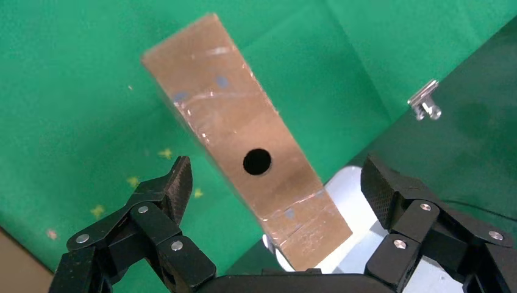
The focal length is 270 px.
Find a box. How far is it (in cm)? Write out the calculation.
Pixel: (243, 147)
Edges: (176, 34), (321, 261)
Size in pixels = sqrt((321 - 176)^2 + (261 - 34)^2) = 269 px
Real size: about 17.2 cm
Depth = focal length * real size / size in pixels = 270 * 17.2 / 269 = 17.3 cm
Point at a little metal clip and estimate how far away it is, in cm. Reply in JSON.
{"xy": [424, 103], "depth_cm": 50.9}
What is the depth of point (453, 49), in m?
0.519
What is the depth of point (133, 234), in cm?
10.0
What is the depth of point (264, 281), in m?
0.072
